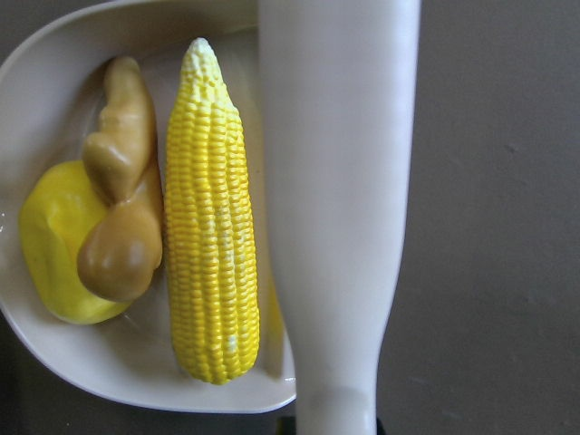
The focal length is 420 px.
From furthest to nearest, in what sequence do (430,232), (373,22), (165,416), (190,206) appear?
1. (165,416)
2. (430,232)
3. (190,206)
4. (373,22)

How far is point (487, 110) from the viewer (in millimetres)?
239

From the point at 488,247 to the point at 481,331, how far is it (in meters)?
0.055

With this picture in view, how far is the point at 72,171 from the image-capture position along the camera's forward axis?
23.8 cm

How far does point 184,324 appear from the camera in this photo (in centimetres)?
24.5

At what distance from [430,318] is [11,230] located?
10.46 inches

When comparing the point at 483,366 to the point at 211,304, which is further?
the point at 483,366

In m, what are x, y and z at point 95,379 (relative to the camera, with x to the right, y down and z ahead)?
(-0.123, 0.103, 0.263)

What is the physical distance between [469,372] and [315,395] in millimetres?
209

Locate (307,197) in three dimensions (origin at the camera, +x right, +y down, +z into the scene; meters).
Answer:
(0.004, -0.005, 0.101)

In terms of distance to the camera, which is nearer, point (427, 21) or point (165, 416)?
point (427, 21)

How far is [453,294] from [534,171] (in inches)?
3.42

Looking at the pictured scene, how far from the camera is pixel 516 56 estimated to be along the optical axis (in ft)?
0.760

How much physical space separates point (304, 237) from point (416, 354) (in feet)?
0.685

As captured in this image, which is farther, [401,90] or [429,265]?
[429,265]

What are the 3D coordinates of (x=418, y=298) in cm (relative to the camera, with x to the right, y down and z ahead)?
(8.1, 5.3, 26.7)

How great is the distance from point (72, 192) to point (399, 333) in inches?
8.48

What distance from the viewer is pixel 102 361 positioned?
0.271m

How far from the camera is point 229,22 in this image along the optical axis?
0.784ft

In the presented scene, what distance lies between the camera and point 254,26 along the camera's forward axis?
24.1 cm

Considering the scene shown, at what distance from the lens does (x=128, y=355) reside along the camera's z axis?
0.915 ft

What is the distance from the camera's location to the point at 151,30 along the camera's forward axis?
9.45 inches

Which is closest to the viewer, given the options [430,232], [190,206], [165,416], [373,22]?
[373,22]
